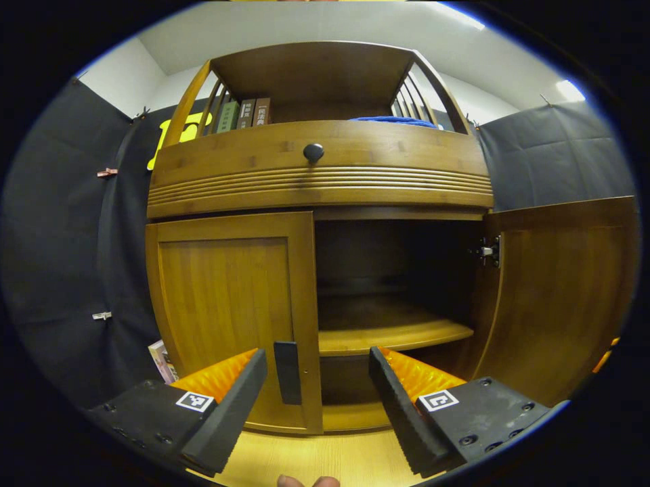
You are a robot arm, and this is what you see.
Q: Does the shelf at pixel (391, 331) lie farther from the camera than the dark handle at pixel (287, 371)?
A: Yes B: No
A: A
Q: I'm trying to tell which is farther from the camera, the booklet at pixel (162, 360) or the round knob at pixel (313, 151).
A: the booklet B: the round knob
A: A
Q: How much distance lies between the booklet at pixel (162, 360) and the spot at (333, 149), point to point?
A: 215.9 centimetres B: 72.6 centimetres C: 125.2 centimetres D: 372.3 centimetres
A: B
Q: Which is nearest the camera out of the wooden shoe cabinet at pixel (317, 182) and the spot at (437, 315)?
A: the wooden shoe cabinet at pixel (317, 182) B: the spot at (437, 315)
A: A
